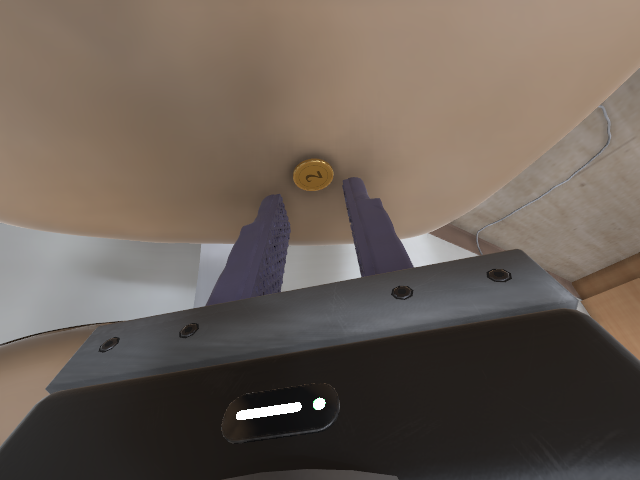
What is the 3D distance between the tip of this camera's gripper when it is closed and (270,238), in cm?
5.6

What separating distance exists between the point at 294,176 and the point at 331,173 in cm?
2.2

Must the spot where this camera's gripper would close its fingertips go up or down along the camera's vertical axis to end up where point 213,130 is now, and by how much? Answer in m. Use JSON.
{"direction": "up", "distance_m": 0.037}

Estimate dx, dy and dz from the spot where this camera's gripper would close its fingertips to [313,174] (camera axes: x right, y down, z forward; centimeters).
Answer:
(-0.1, -1.8, 0.1)

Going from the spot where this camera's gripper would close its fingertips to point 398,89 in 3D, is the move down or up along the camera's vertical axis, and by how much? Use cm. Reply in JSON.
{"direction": "up", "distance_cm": 5.4}

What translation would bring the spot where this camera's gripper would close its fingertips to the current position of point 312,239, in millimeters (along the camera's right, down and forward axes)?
(-3, 20, 60)

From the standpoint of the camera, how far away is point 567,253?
1446 millimetres

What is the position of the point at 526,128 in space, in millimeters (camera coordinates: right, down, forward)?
(117, -63, 175)

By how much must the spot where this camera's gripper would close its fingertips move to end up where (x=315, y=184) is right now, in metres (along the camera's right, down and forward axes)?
(0.000, -0.014, 0.008)

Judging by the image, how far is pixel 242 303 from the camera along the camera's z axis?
7.8 centimetres

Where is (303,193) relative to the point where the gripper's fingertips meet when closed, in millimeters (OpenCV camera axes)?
(-8, -10, 20)

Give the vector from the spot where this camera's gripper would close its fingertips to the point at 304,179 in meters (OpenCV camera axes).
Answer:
(-0.007, -0.016, 0.003)

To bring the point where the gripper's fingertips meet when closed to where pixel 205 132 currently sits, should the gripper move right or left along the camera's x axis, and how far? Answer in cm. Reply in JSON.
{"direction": "left", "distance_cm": 5.8}

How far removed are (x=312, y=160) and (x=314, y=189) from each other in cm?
2.3

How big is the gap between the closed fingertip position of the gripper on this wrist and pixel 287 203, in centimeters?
3.2

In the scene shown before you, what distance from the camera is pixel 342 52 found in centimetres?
13.9

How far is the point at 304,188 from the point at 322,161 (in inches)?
0.92

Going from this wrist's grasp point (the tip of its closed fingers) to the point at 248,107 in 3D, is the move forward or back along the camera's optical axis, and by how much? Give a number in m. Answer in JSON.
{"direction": "back", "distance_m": 0.030}

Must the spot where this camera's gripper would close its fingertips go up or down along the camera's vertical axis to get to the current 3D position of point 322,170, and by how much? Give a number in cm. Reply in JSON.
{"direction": "up", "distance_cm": 2.0}

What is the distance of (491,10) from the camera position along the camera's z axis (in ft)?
0.426
